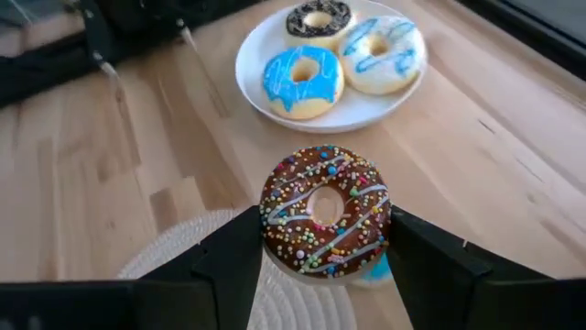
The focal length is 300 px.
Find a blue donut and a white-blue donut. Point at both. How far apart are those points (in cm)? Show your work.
Blue donut: pixel (284, 90), depth ≈ 28.0 cm
White-blue donut: pixel (381, 49), depth ≈ 29.0 cm
Difference in the image plane ≈ 10.4 cm
Depth difference = 29.0 − 28.0 = 1.0 cm
Distance = √(difference in the image plane² + depth difference²) = √(10.4² + 1.0²) = 10.4 cm
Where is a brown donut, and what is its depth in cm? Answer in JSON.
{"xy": [324, 250], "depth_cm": 9.0}
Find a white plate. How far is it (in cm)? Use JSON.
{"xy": [361, 109], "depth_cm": 28.4}
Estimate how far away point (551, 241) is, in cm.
21.1
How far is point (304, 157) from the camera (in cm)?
10.8
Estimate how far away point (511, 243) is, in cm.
21.4
